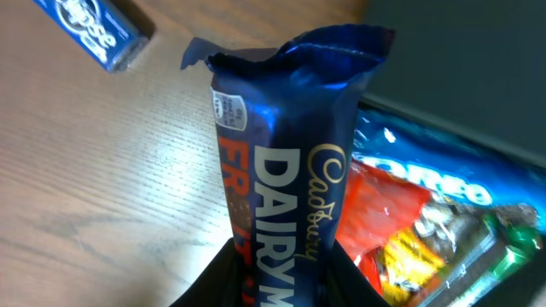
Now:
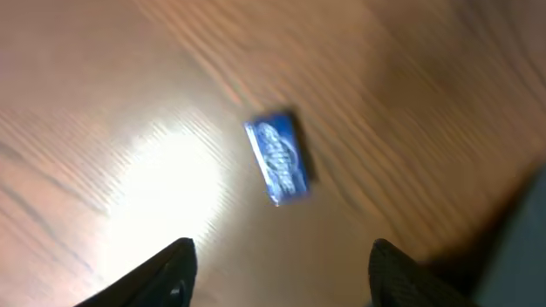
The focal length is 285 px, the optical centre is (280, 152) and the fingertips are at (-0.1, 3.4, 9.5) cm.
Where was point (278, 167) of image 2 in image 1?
[87, 25]
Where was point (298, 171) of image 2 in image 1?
[105, 16]
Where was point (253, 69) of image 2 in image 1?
out of view
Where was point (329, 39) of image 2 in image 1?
out of view
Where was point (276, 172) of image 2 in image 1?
[89, 31]
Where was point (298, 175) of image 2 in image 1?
[110, 22]
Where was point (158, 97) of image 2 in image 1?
out of view
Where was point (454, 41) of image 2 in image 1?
out of view
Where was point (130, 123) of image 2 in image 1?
out of view
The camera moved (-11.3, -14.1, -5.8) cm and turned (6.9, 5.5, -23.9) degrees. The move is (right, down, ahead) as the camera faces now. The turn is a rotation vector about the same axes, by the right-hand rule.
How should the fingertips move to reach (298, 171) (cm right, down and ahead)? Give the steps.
Same point in image 1: (105, 16)
Lens distortion: small
Corrected for the turn = (105, 16) rotated by (-6.9, -5.5, 23.9) degrees = (143, -14)
Shift in y = -14 - 171 = -185 px
Pixels from centre = -14 - 152 = -166 px
Depth = (focal length * move down - pixels from centre * move ahead) / shift = (285 * (-14.1) - (-166) * (-5.8)) / (-185) = (-4018.5 - 962.8) / (-185) = -4981.3 / (-185) = 26.9 cm
Right of the camera = (x - centre x) * depth / focal length = (298 - 280) * 26.9 / 285 = 1.7 cm
Down from the camera = (y - centre y) * depth / focal length = (171 - 152) * 26.9 / 285 = 1.8 cm
From the fingertips = (right, down, depth) - fingertips = (1.7, 1.8, 26.9) - (-0.1, 3.4, 9.5) = (1.8, -1.6, 17.4) cm
Between the fingers? no
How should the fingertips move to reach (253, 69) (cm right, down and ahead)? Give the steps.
Same point in image 1: out of view, so can't triangulate
Depth by eye: about 26.5 cm
Right of the camera = (x - centre x) * depth / focal length = (253 - 280) * 26.5 / 285 = -2.5 cm
Down from the camera = (y - centre y) * depth / focal length = (69 - 152) * 26.5 / 285 = -7.7 cm
From the fingertips = (right, down, depth) - fingertips = (-2.5, -7.7, 26.5) - (-0.1, 3.4, 9.5) = (-2.4, -11.1, 17.0) cm
Between the fingers? no
